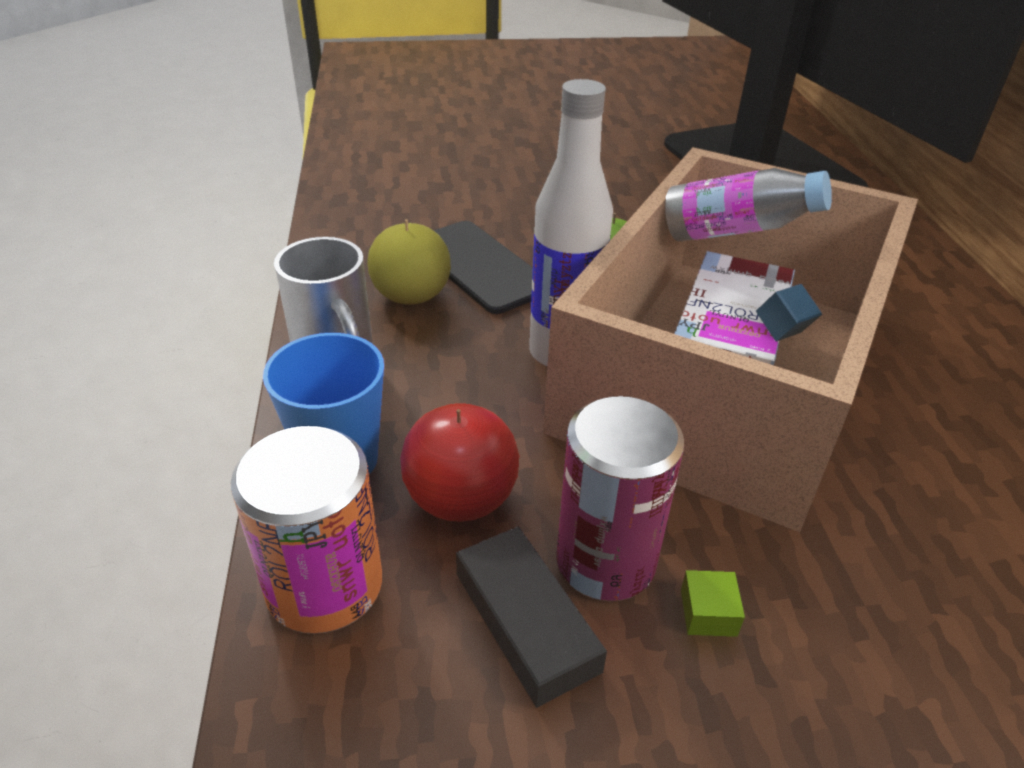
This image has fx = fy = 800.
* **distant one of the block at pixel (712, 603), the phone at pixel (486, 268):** The phone
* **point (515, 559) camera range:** 49.9 cm
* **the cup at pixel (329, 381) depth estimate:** 58.7 cm
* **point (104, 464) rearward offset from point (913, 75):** 74.9 cm
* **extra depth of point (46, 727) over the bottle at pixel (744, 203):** 48.9 cm
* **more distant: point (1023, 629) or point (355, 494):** Point (1023, 629)
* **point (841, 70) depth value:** 83.1 cm
